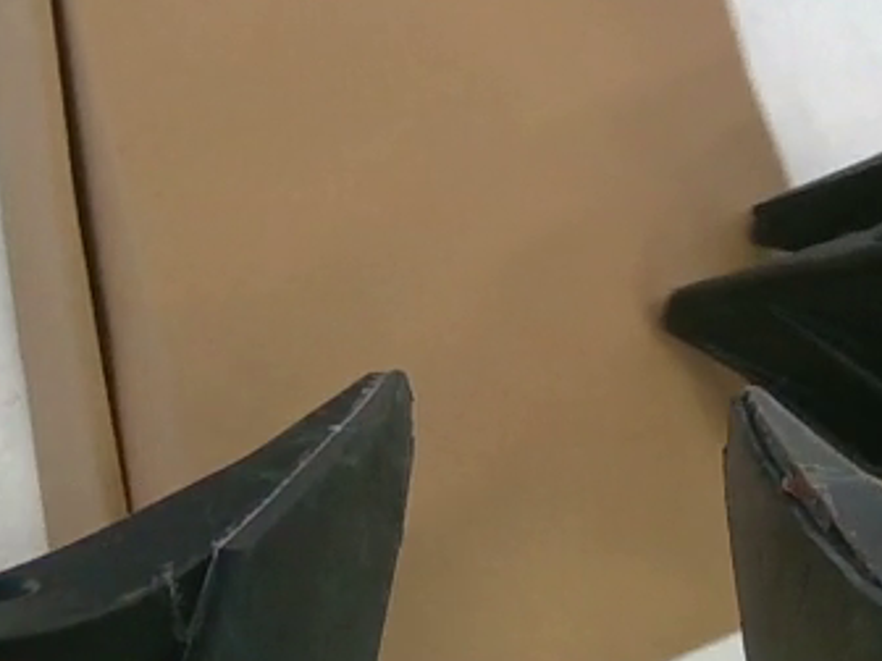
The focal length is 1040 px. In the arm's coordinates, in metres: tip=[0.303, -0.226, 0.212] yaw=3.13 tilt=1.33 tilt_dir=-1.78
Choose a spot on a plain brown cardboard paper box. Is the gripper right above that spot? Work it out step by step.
Plain brown cardboard paper box: at (326, 137)
Spot straight below the gripper: (154, 537)
Offset right in the picture: about 0.001 m
Offset up in the picture: about 0.091 m
Picture right, in the arm's axes = (cos(yaw), sin(yaw)) = (cos(3.13), sin(3.13)) = (-1.000, 0.012)
Picture up, in the arm's axes = (-sin(yaw), cos(yaw)) = (-0.012, -1.000)
Move = offset right * picture right + offset up * picture up = 0.001 * (-1.000, 0.012) + 0.091 * (-0.012, -1.000) = (-0.002, -0.091) m
Goal = tip + move = (0.303, -0.226) + (-0.002, -0.091) = (0.301, -0.317) m
Distance to move = sqrt((-0.002)^2 + (-0.091)^2) = 0.091 m
Lined up (within 0.02 m)? 0.091 >= 0.02, so no
